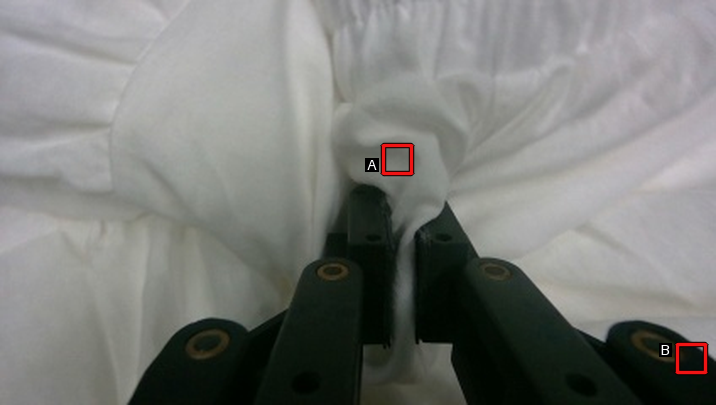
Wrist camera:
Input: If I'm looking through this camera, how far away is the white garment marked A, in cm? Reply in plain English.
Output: 10.5 centimeters.
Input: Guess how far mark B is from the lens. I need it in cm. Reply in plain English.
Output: 5.4 centimeters, roughly.
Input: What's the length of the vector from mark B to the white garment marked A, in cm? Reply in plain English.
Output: Roughly 7.3 centimeters in a straight line.
